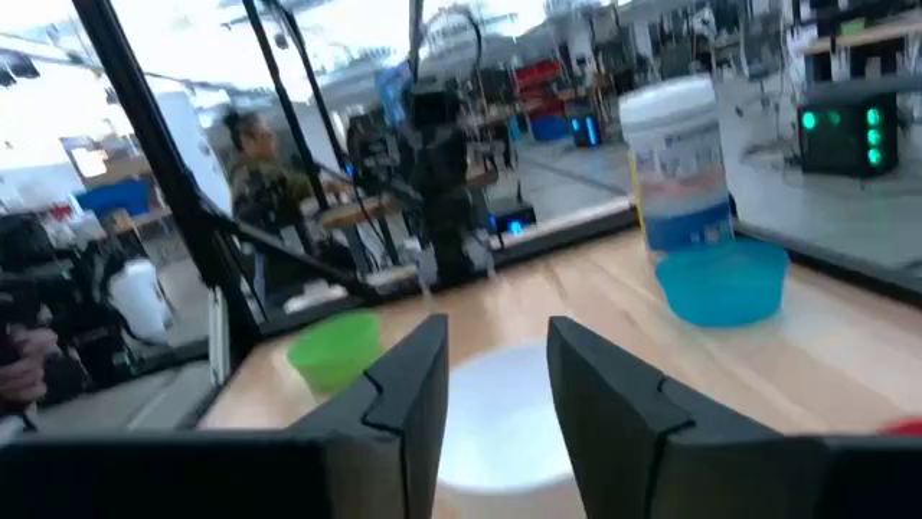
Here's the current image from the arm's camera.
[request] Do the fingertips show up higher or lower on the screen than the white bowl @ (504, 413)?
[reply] Higher.
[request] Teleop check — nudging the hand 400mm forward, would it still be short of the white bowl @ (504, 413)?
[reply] no
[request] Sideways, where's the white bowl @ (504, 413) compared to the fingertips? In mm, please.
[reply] 27mm to the right.
